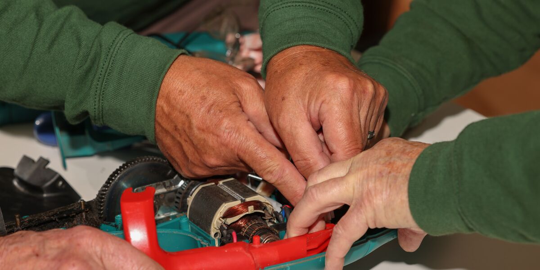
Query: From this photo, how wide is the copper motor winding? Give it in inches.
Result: 2.3 in.
